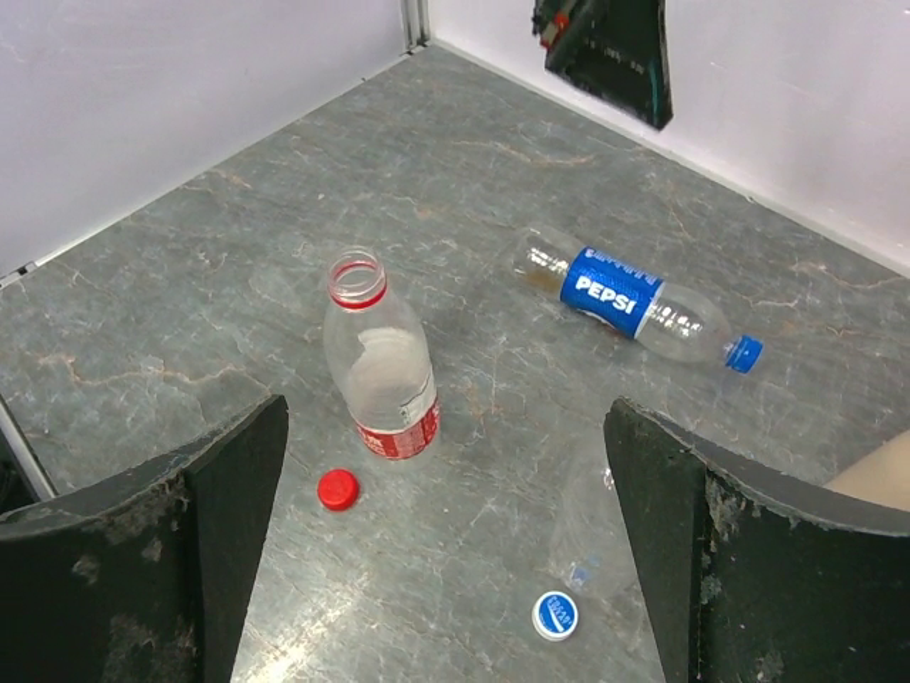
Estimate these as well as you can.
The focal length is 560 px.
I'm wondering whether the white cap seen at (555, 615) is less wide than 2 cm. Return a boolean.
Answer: False
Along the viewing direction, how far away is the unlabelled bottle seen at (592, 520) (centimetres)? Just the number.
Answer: 42.9
